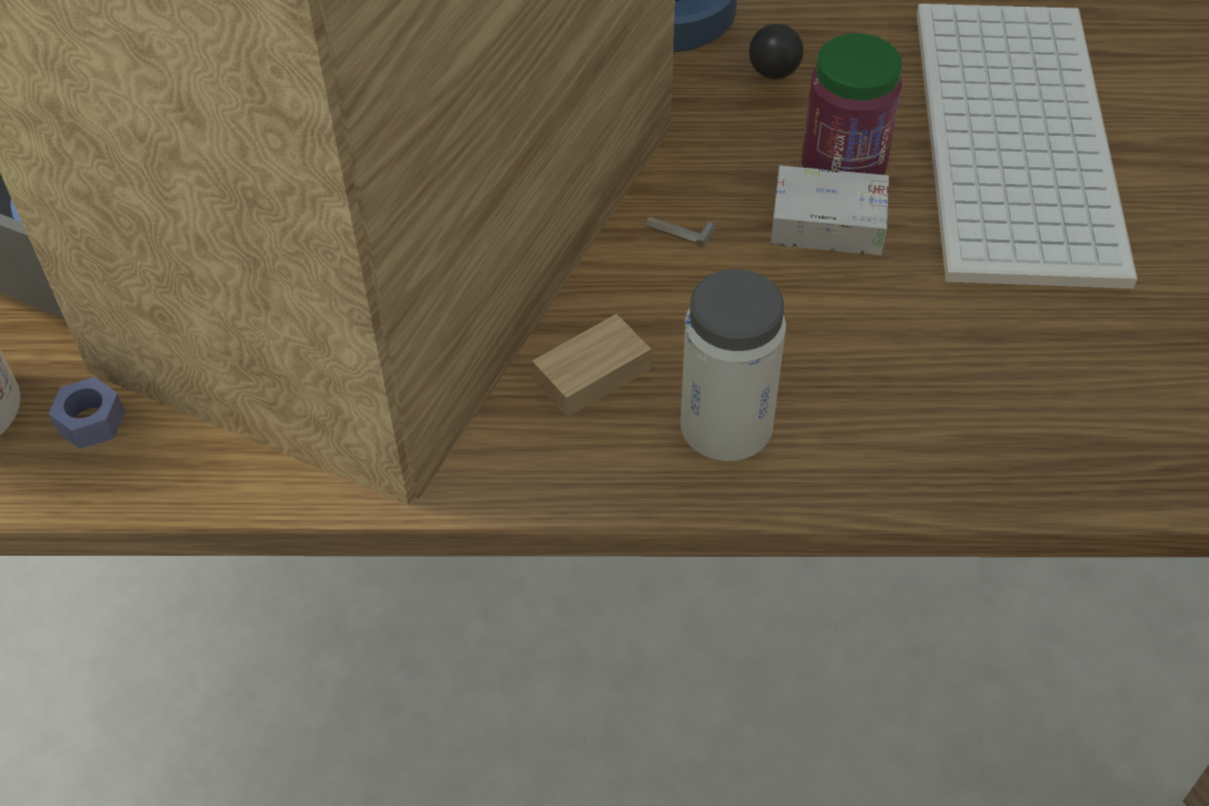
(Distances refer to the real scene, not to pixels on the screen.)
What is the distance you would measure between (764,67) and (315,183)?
1.746ft

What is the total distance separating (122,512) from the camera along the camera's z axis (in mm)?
946

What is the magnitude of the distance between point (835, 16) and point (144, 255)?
0.638 m

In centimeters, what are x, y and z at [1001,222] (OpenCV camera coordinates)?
(28.3, -12.9, 107.4)

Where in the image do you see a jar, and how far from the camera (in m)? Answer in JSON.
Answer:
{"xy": [853, 105], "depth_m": 1.048}

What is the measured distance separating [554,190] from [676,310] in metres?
0.128

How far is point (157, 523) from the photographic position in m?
0.940

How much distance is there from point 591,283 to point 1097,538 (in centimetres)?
37.9

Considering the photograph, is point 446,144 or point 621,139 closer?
point 446,144

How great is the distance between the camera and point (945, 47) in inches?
46.96

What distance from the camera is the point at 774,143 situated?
3.774 ft

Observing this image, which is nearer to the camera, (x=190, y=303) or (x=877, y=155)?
(x=190, y=303)

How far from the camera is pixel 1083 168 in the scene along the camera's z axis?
1106 mm

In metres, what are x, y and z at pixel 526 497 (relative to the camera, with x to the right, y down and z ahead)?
(-0.049, 0.060, 0.950)

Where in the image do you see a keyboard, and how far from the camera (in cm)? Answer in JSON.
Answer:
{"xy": [1020, 149], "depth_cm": 111.9}

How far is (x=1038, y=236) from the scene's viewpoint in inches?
42.02

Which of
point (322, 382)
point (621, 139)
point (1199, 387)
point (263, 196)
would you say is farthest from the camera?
point (621, 139)

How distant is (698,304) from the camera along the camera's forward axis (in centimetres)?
88.2

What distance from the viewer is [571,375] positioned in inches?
38.72
